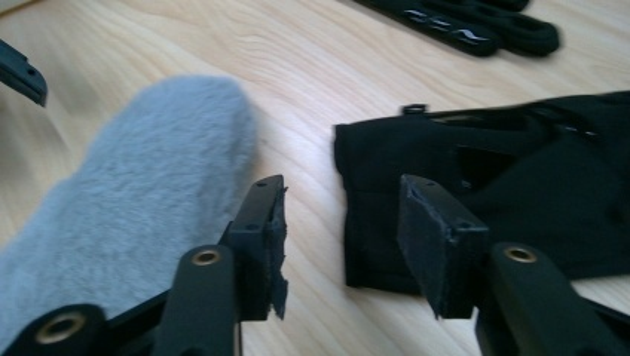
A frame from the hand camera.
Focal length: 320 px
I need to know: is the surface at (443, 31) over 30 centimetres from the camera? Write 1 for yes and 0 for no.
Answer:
0
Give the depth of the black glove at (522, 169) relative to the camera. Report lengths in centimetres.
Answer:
14.2
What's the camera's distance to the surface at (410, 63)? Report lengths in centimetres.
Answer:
20.4
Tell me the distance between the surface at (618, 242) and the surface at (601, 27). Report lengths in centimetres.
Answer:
16.2
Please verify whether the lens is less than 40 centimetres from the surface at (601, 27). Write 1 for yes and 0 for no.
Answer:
1
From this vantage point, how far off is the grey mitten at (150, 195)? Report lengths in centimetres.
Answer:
12.8
